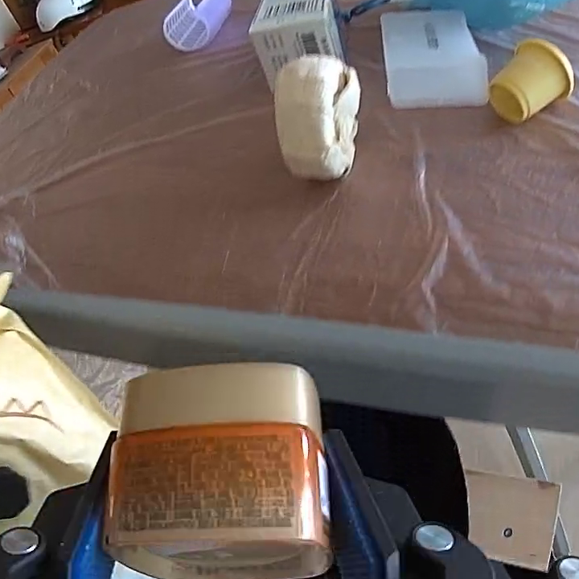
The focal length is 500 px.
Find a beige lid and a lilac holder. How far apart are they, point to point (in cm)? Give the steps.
Beige lid: at (221, 398), depth ≈ 9.8 cm
Lilac holder: at (199, 17), depth ≈ 33.0 cm
Offset in the image plane ≈ 25.8 cm
Depth offset = 33.0 − 9.8 = 23.2 cm
Distance = √(offset in the image plane² + depth offset²) = √(25.8² + 23.2²) = 34.7 cm
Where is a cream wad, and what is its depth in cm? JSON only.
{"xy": [315, 117], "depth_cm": 18.3}
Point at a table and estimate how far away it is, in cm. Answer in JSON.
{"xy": [492, 238], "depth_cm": 17.0}
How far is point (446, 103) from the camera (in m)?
0.22
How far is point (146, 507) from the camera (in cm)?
8.8
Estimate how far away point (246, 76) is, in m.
0.30
